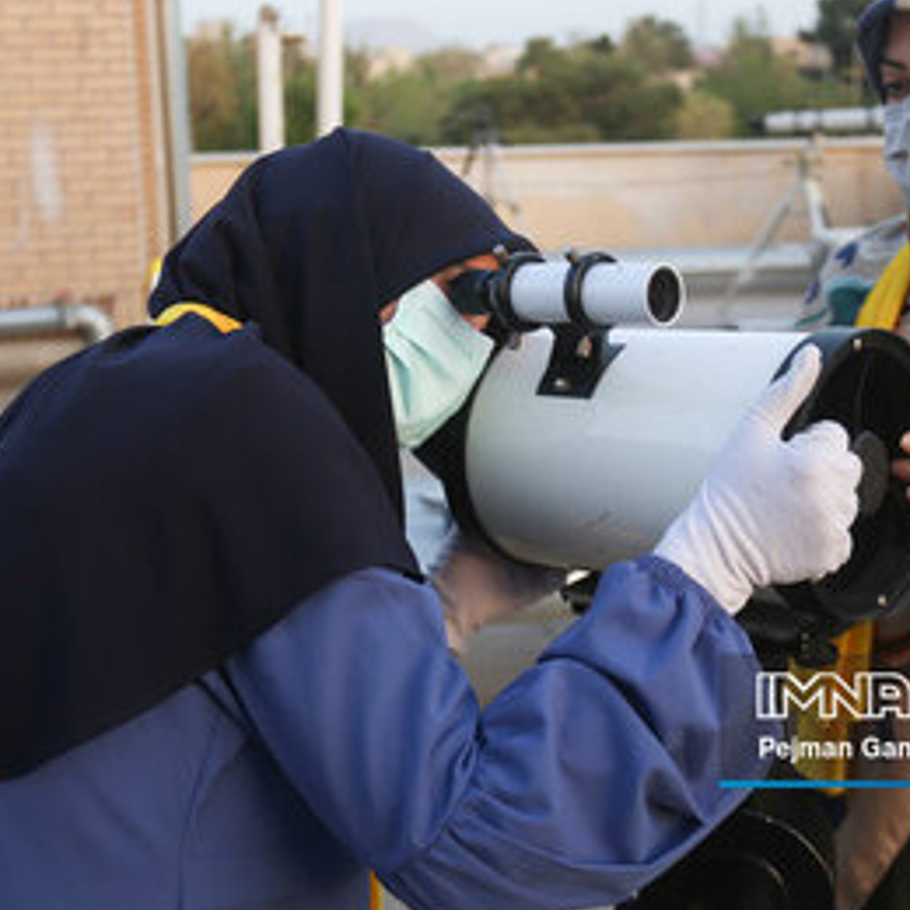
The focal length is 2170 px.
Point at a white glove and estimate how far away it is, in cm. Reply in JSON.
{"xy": [768, 498], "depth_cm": 154.4}
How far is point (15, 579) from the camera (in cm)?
154.3
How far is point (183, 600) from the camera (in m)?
1.516
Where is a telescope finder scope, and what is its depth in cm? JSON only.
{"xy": [572, 292], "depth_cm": 167.9}
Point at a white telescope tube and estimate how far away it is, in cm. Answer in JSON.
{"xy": [610, 439], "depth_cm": 169.9}
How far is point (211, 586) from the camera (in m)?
1.513
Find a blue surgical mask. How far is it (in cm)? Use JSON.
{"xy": [428, 362], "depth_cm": 177.4}
